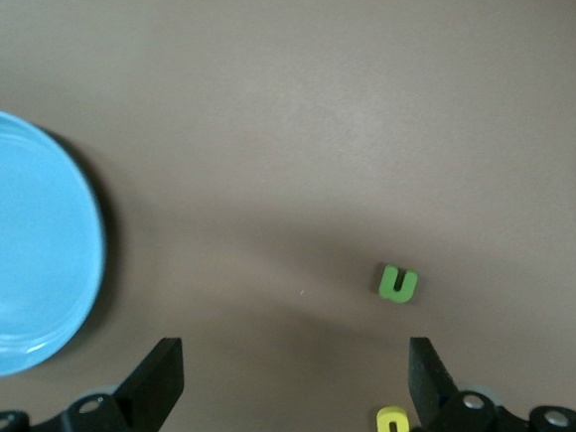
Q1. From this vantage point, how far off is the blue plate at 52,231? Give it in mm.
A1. 294 mm.

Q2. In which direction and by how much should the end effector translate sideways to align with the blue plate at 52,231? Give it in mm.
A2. Left 197 mm.

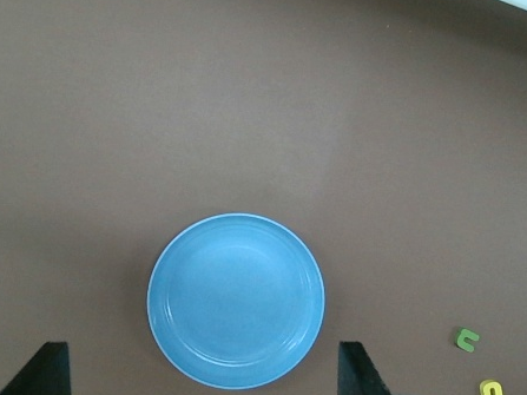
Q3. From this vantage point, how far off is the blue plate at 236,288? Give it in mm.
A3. 527 mm.

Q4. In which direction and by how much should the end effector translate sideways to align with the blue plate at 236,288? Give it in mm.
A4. Right 13 mm.

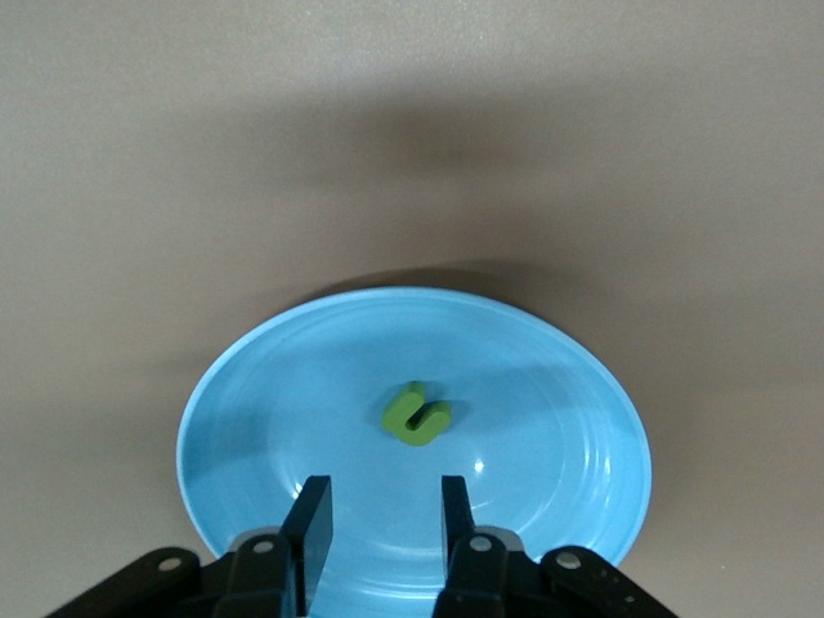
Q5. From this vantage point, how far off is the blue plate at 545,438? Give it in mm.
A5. 217 mm.

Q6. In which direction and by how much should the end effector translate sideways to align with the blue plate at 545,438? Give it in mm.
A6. Right 67 mm.

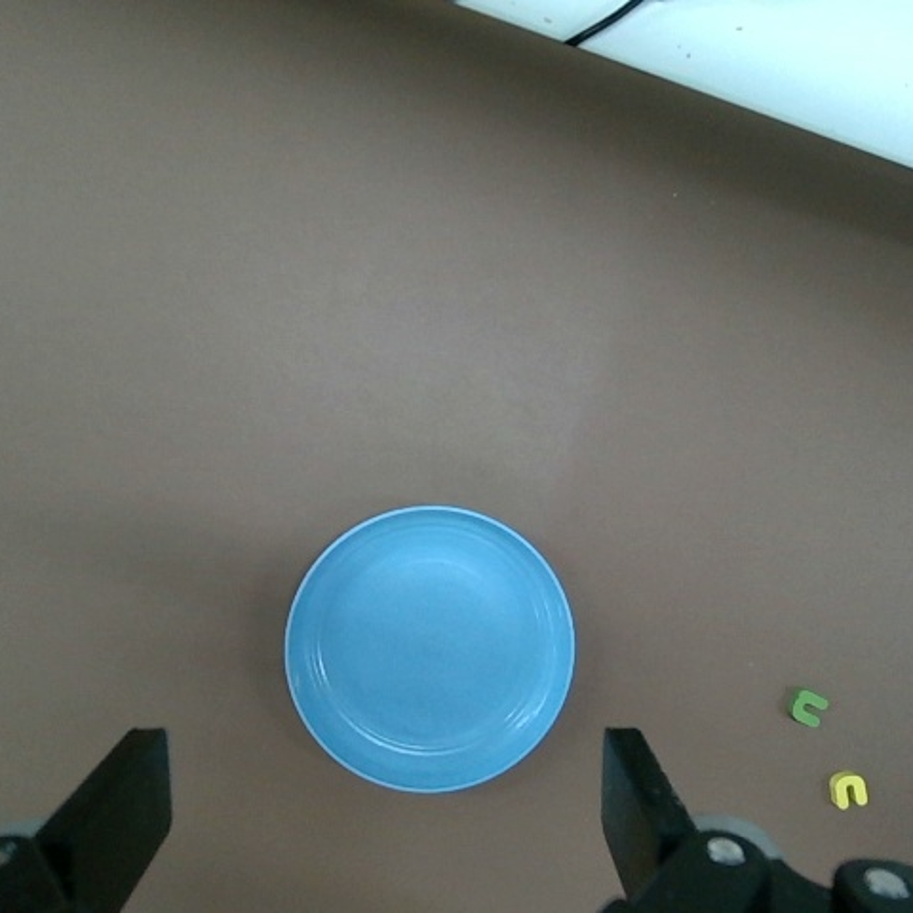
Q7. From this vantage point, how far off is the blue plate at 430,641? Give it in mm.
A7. 521 mm.

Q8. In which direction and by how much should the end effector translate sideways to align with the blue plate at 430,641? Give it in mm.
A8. Right 7 mm.

